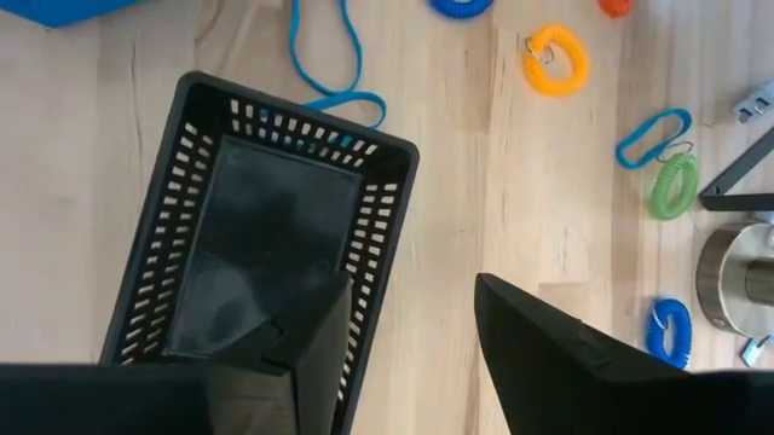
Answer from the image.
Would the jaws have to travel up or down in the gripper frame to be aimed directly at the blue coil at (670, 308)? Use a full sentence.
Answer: In the end effector's frame, pointing straight at the blue coil at (670, 308) requires the gripper to move down.
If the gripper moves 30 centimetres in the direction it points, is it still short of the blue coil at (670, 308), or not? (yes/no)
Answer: no
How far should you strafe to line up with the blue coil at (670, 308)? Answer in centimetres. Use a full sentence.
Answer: The side offset from the fingertips to the blue coil at (670, 308) works out to 21.7 centimetres right.
